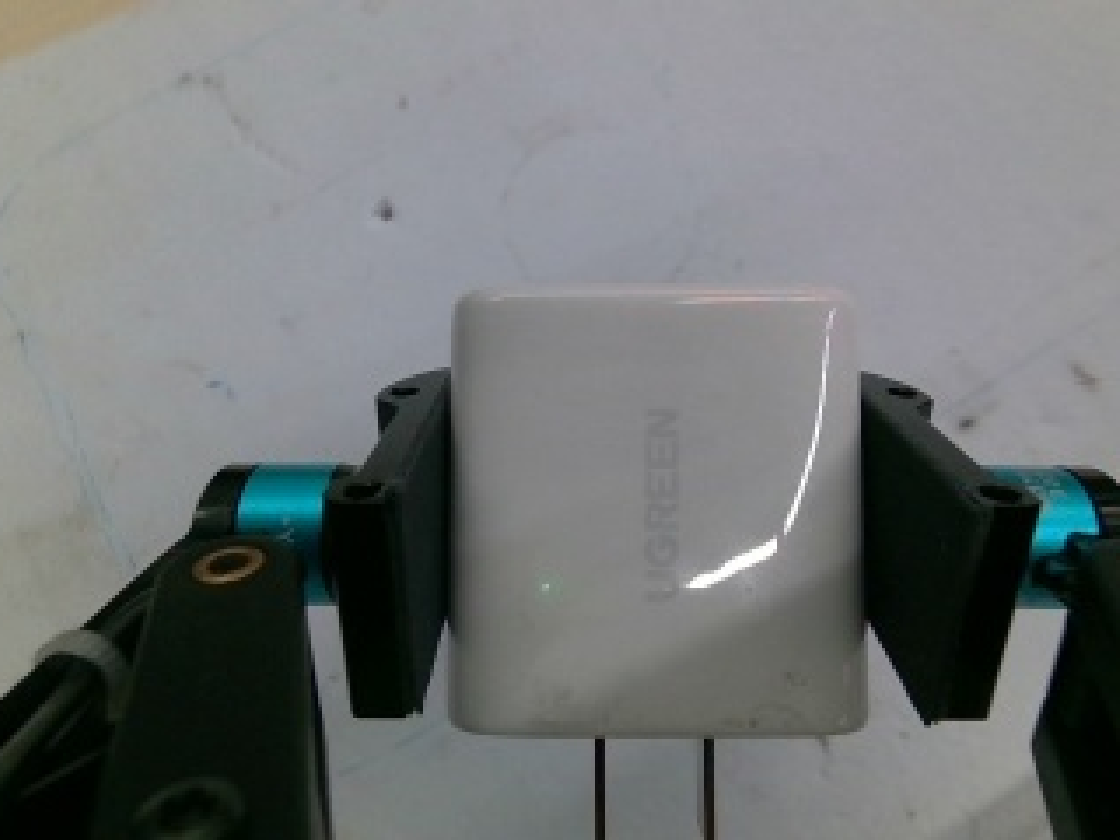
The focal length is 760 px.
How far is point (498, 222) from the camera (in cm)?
19.0
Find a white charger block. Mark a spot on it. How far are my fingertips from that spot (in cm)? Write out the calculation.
Where the fingertips would meet: at (642, 470), depth ≈ 11.4 cm
White charger block: at (663, 610), depth ≈ 9.3 cm
Forward = object depth - fingertip depth = 9.3 - 11.4 = -2.1 cm
Right of the fingertips ≈ 0.1 cm
Down from the fingertips ≈ 1.6 cm
Total distance = √(forward² + right² + down²) = √((-2.1)² + 0.1² + 1.6²) = 2.6 cm
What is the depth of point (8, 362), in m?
0.180
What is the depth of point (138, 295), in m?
0.185
